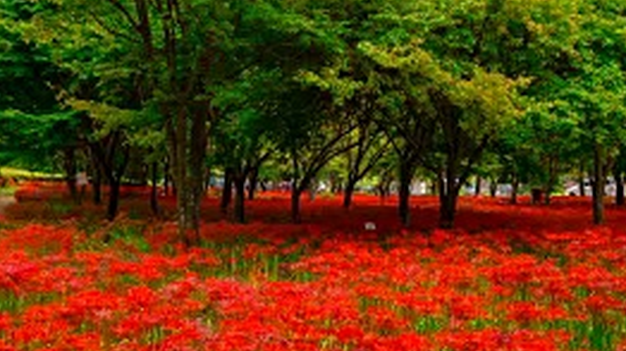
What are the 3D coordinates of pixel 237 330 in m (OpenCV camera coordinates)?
(-0.41, 0.85, 4.14)

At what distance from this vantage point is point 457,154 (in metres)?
17.3

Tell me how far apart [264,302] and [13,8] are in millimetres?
19187

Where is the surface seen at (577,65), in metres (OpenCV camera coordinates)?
(5.31, -2.18, 15.33)

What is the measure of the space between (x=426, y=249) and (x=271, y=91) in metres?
6.05

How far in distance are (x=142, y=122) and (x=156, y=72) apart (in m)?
1.89

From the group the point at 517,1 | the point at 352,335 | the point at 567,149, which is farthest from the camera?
the point at 567,149

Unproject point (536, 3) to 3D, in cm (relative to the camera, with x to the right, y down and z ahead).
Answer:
(423, -321, 1457)

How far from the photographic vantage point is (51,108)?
22.3 meters

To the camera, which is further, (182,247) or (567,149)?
(567,149)

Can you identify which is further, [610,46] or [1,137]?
[1,137]

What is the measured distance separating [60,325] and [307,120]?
13.3m

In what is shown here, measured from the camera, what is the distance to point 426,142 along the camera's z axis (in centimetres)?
1900

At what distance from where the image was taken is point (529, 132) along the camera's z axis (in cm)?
1495

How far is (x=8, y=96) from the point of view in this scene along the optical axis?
865 inches

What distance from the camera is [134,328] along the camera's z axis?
160 inches

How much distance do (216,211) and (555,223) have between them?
32.6ft

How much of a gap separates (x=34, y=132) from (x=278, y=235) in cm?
952

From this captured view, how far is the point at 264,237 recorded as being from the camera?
13556mm

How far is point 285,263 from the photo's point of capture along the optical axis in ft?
36.1

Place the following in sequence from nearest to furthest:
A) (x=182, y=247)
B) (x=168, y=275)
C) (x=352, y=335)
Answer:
(x=352, y=335) < (x=168, y=275) < (x=182, y=247)

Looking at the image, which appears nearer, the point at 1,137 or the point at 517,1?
the point at 517,1

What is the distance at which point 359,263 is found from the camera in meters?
8.35
